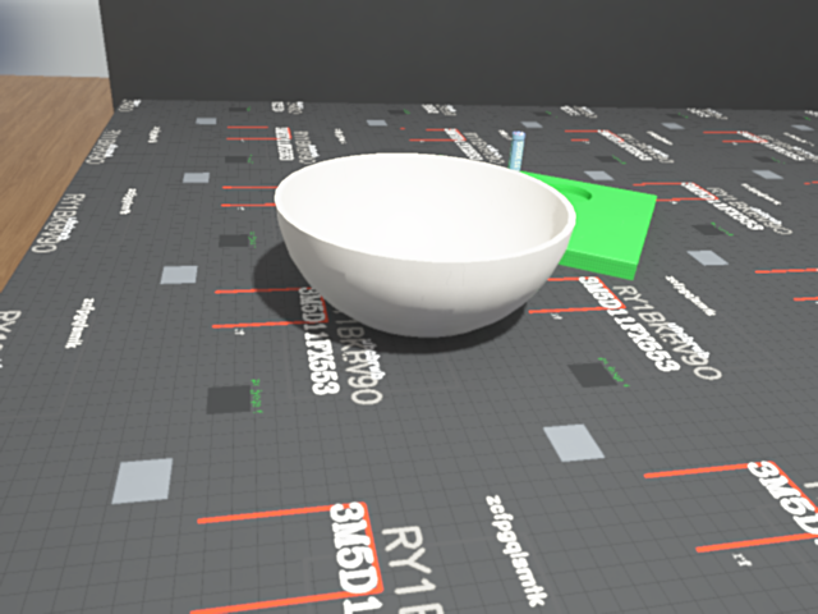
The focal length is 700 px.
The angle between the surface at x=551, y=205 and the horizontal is 83 degrees.
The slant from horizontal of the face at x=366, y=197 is 70 degrees.
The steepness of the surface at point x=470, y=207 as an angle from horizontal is 65 degrees.
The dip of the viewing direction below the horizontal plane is 29 degrees.
